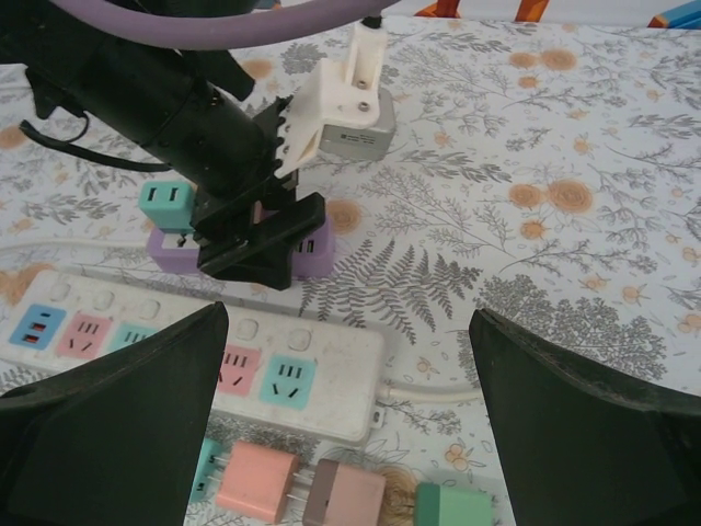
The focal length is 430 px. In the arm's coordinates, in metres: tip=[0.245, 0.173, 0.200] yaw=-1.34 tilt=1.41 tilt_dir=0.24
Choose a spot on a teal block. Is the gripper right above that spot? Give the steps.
Teal block: pixel (167, 203)
Spot straight below the gripper: (373, 416)
Gap right in the picture ~ -0.154 m
Gap up in the picture ~ 0.149 m
Picture right, in the arm's axes = (cos(yaw), sin(yaw)) = (cos(-1.34), sin(-1.34)) = (0.229, -0.973)
Picture up, in the arm's axes = (-sin(yaw), cos(yaw)) = (0.973, 0.229)
Move = gap right * picture right + gap up * picture up = -0.154 * (0.229, -0.973) + 0.149 * (0.973, 0.229) = (0.110, 0.184) m
New position = tip + move = (0.245, 0.173) + (0.110, 0.184) = (0.355, 0.357) m
Length of the move = sqrt(0.110**2 + 0.184**2) = 0.214 m
Lined up (within 0.02 m)? 0.214 >= 0.02, so no
